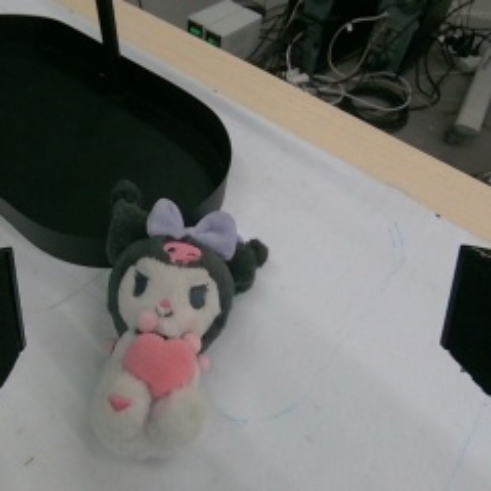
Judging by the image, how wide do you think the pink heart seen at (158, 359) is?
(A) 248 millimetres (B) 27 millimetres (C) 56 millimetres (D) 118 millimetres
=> B
